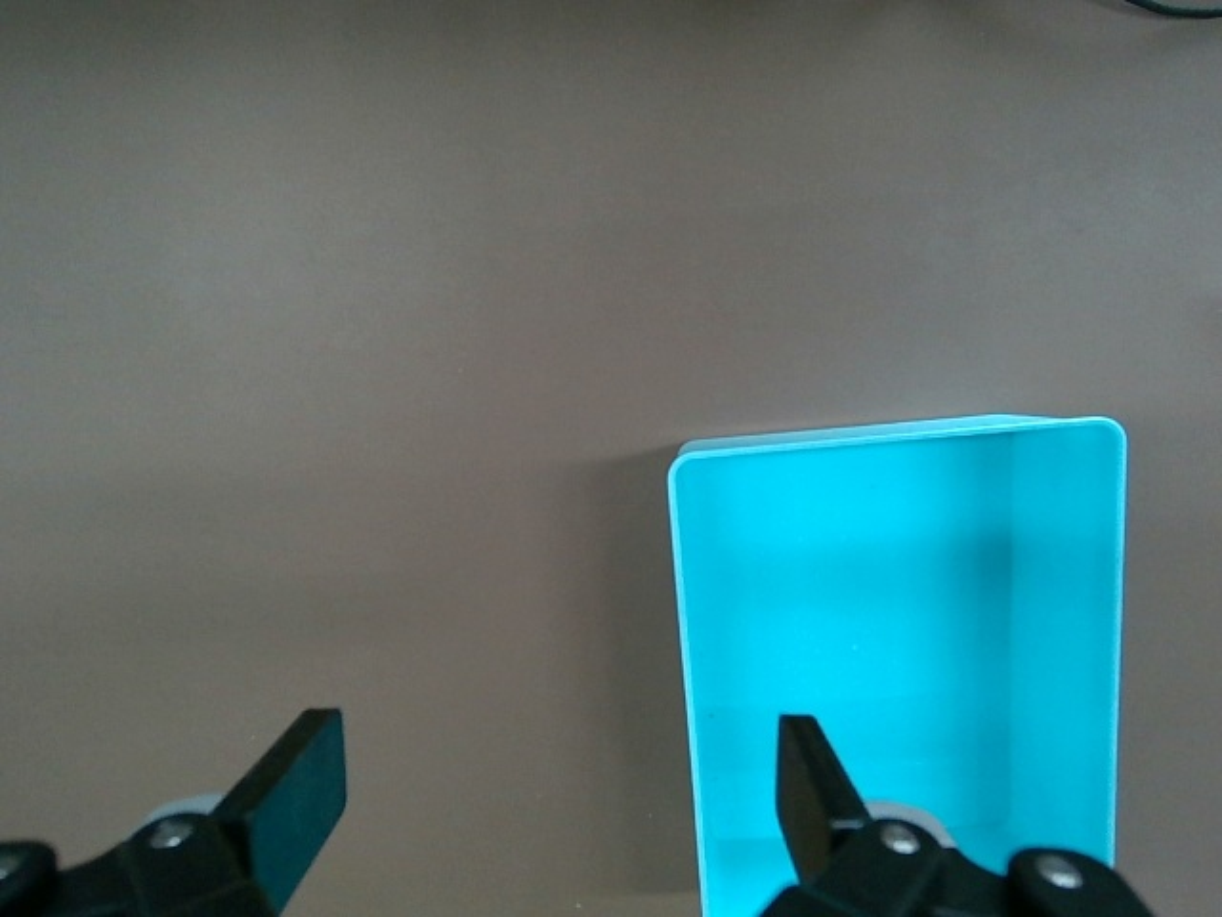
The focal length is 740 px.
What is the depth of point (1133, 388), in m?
0.47
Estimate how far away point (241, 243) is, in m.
0.48
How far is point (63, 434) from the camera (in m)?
0.50
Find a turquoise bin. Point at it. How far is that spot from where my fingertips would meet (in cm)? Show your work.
Where the fingertips would meet: pixel (567, 730), depth: about 16.4 cm
Turquoise bin: pixel (905, 583), depth: about 50.0 cm
Ahead = object depth - fingertip depth = 50.0 - 16.4 = 33.6 cm
Right of the fingertips: about 20.8 cm
Down from the fingertips: about 2.3 cm
Distance = sqrt(ahead^2 + right^2 + down^2) = sqrt(33.6^2 + 20.8^2 + 2.3^2) = 39.6 cm
